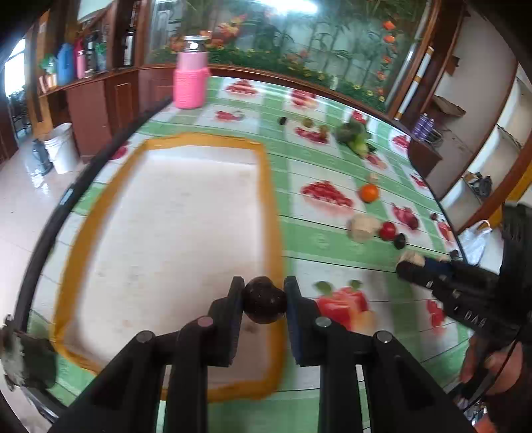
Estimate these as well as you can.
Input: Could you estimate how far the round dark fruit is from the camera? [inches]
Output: 4.2 in
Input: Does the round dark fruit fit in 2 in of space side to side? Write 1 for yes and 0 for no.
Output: 1
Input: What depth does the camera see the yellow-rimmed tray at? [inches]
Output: 9.1 in
